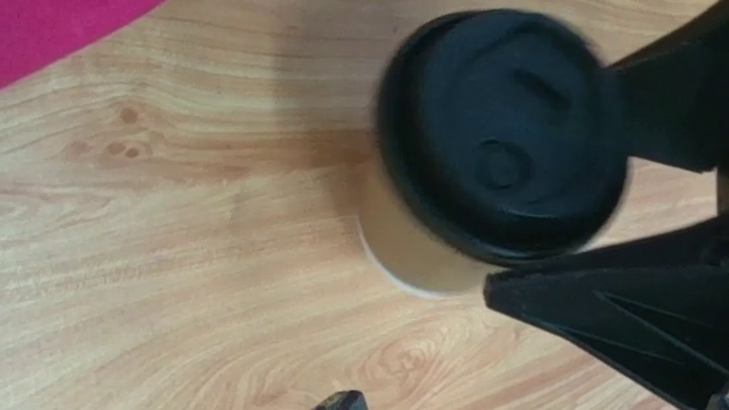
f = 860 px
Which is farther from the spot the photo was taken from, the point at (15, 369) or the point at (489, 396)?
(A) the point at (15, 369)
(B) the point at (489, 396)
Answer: B
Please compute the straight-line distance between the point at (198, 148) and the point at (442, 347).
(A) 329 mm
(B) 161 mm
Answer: B
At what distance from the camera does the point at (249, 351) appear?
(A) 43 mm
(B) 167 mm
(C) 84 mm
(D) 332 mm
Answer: D
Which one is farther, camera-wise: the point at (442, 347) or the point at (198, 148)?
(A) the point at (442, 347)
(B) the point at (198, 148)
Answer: A
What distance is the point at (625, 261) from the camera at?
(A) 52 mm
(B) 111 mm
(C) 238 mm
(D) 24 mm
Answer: C
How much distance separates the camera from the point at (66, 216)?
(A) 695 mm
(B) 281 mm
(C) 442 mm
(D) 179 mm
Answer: B
